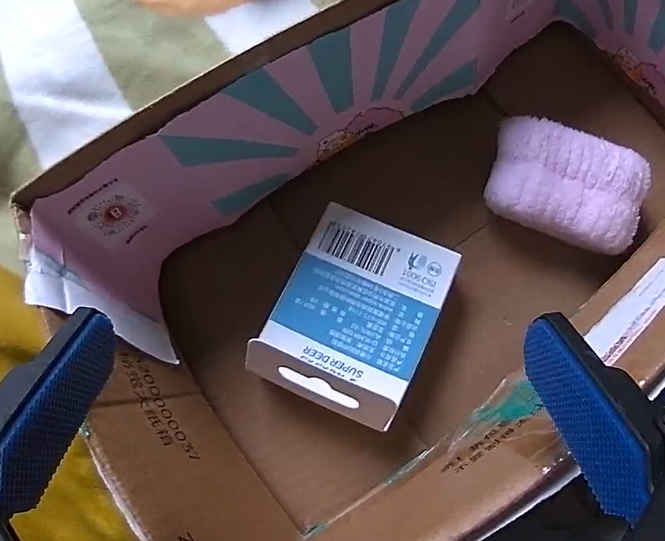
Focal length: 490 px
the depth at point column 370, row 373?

Around 200 mm.

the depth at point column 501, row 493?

Around 122 mm.

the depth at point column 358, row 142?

Around 249 mm.

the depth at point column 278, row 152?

Around 218 mm.

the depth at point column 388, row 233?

Around 218 mm.

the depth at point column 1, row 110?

Around 253 mm.

